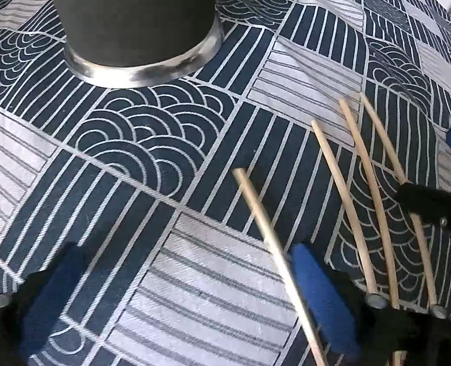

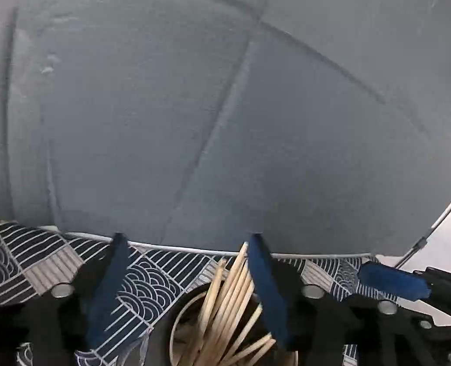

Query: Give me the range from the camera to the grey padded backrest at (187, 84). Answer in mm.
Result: 217
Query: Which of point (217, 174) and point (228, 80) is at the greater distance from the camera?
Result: point (217, 174)
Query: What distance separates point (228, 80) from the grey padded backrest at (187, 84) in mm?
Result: 36
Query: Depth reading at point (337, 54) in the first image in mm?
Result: 183
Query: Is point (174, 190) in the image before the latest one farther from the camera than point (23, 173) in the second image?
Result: Nope
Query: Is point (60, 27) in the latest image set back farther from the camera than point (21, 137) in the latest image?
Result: Nope
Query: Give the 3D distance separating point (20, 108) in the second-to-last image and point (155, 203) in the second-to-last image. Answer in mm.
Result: 114
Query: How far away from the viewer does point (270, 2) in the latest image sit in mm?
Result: 181
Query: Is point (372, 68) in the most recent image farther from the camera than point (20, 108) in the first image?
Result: Yep
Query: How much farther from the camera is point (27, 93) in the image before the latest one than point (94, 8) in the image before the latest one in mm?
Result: 35
